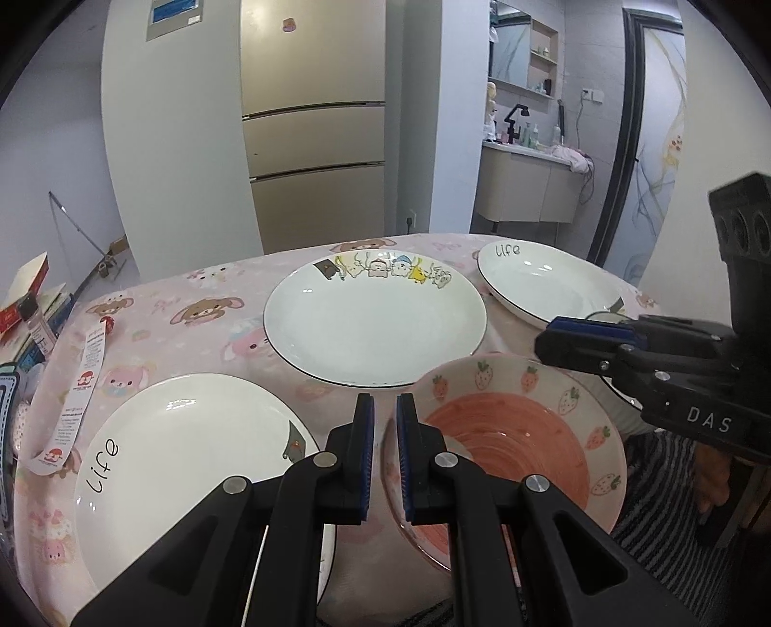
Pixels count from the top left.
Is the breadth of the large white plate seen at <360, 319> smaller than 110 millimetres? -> no
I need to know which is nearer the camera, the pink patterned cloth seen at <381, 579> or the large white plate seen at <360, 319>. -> The pink patterned cloth is closer.
